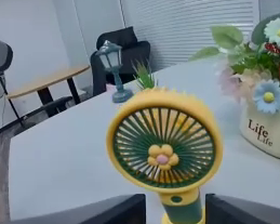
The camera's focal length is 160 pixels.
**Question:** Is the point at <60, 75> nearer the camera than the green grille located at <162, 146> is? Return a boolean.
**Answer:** False

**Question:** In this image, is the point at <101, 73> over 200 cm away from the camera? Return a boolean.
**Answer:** False

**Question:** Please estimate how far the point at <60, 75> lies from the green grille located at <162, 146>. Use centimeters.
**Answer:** Around 188.7 cm.

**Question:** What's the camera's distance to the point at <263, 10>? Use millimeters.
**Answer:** About 552 mm.

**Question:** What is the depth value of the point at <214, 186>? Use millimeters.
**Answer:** 188 mm.

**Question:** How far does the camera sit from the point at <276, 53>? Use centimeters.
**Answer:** Roughly 13.5 cm from the viewpoint.

